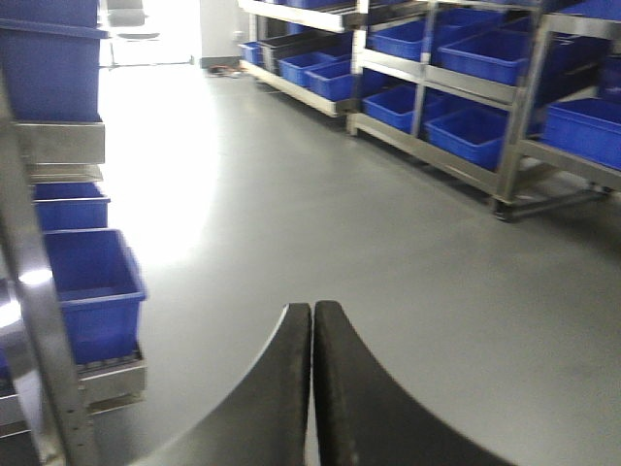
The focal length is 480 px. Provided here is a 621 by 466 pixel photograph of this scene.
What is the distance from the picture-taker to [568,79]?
2.190 m

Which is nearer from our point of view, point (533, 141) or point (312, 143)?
point (533, 141)

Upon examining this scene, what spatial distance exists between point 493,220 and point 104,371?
1780mm

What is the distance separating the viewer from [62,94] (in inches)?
31.87

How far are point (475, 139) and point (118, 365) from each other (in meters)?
2.246

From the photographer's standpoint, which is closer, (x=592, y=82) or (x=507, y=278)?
(x=507, y=278)

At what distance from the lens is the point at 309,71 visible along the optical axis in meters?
3.526

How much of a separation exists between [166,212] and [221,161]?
693 mm

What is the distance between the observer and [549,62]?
200.7 centimetres

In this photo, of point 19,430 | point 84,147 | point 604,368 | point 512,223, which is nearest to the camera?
point 84,147

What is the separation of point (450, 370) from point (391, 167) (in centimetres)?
162.1

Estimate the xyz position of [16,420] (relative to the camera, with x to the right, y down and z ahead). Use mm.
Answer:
(-637, 439, 1045)

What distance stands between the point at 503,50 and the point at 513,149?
762mm

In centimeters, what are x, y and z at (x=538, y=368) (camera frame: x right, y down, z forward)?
(65.8, 43.7, 141.0)

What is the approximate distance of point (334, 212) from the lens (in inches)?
91.02

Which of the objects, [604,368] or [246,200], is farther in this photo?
[246,200]

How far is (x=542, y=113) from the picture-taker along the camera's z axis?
212.0 centimetres

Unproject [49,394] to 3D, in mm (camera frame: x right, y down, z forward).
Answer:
(-410, 277, 759)

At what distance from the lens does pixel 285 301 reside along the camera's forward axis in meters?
1.683

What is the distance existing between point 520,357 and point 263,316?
80.5 centimetres

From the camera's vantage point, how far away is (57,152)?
0.806m

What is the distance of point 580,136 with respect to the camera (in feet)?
6.251

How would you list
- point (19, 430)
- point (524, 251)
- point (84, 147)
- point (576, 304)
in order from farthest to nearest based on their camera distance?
point (524, 251), point (576, 304), point (19, 430), point (84, 147)
